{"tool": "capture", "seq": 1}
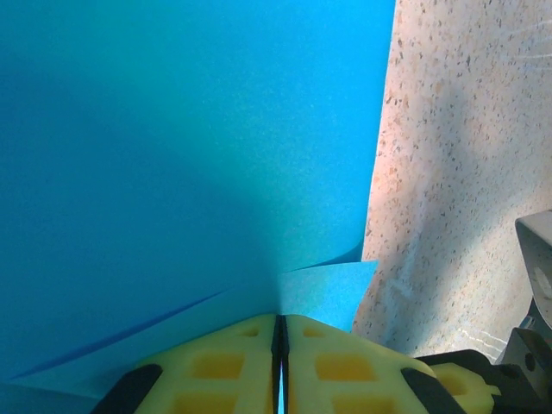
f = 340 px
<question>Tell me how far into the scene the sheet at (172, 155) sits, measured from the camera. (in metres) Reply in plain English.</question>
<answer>The sheet at (172, 155) sits 0.061 meters from the camera.</answer>
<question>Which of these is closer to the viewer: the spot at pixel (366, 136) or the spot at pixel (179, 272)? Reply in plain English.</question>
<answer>Out of the spot at pixel (366, 136) and the spot at pixel (179, 272), closest to the camera is the spot at pixel (179, 272).</answer>
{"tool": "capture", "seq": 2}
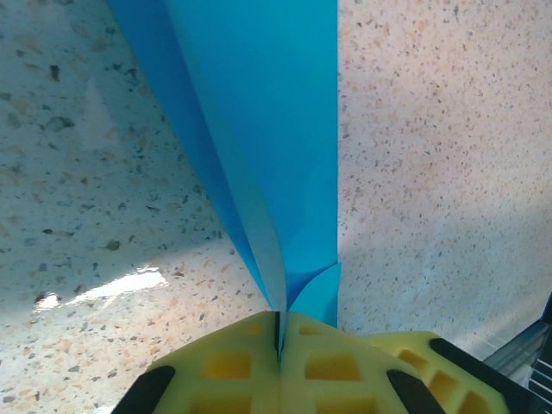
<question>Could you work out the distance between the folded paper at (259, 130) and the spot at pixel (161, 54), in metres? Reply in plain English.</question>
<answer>Measured point to point, the folded paper at (259, 130) and the spot at pixel (161, 54) are 0.039 meters apart.</answer>
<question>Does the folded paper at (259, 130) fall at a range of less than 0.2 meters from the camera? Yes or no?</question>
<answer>yes</answer>
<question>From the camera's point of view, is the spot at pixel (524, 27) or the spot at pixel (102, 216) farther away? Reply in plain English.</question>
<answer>Between the spot at pixel (102, 216) and the spot at pixel (524, 27), the one lying at greater depth is the spot at pixel (524, 27).</answer>
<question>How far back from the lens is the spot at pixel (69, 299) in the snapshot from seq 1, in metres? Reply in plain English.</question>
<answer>The estimated depth of the spot at pixel (69, 299) in the snapshot from seq 1 from the camera is 0.055 meters.</answer>
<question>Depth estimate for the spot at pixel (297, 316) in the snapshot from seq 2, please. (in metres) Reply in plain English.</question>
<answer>The spot at pixel (297, 316) in the snapshot from seq 2 is at a depth of 0.086 meters.</answer>
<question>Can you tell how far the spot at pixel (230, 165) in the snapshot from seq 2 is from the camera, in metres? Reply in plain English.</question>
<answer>From the lens, the spot at pixel (230, 165) in the snapshot from seq 2 is about 0.112 meters away.</answer>
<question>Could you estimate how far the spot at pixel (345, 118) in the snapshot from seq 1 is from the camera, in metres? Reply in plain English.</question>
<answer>The spot at pixel (345, 118) in the snapshot from seq 1 lies at roughly 0.093 meters from the camera.</answer>
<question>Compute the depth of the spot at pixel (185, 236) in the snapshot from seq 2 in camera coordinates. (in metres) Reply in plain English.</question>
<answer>The image puts the spot at pixel (185, 236) in the snapshot from seq 2 at a depth of 0.113 meters.</answer>
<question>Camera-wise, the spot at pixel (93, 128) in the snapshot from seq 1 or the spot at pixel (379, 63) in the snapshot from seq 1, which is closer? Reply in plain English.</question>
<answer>Comparing the spot at pixel (93, 128) in the snapshot from seq 1 with the spot at pixel (379, 63) in the snapshot from seq 1, the nearer to the camera is the spot at pixel (93, 128) in the snapshot from seq 1.</answer>
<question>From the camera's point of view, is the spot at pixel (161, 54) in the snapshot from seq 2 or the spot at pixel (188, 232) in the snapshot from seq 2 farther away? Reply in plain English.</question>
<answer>Of the spot at pixel (188, 232) in the snapshot from seq 2 and the spot at pixel (161, 54) in the snapshot from seq 2, the more remote from the camera is the spot at pixel (188, 232) in the snapshot from seq 2.</answer>
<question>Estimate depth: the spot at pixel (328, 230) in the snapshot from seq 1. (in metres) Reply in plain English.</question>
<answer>Looking through the camera, the spot at pixel (328, 230) in the snapshot from seq 1 is about 0.101 meters away.</answer>
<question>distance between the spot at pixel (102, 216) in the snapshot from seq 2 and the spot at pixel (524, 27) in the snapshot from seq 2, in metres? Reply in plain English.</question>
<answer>From the spot at pixel (102, 216) in the snapshot from seq 2 to the spot at pixel (524, 27) in the snapshot from seq 2 it is 0.255 meters.</answer>
